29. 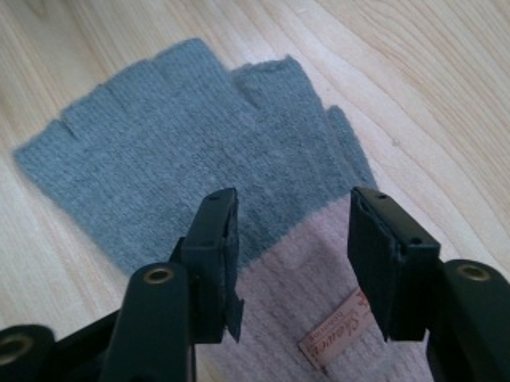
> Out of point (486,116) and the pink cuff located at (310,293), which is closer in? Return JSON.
{"answer": "pink cuff located at (310,293)"}
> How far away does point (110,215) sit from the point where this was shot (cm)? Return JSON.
{"answer_cm": 13.9}
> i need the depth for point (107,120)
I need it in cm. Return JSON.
{"answer_cm": 14.6}
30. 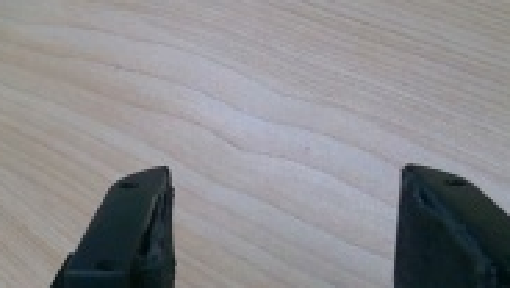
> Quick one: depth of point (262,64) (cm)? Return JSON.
{"answer_cm": 24.1}
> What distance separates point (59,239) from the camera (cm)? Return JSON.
{"answer_cm": 21.5}
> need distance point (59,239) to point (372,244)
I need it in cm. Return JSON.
{"answer_cm": 11.1}
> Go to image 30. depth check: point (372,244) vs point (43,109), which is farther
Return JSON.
{"answer": "point (43,109)"}
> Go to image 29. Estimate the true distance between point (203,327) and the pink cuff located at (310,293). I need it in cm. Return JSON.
{"answer_cm": 8.0}
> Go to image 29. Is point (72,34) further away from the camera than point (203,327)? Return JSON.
{"answer": true}
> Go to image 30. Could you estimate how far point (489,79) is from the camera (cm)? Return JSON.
{"answer_cm": 21.8}
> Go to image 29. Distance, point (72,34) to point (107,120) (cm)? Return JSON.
{"answer_cm": 4.8}
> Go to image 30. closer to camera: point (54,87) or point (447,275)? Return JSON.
{"answer": "point (447,275)"}
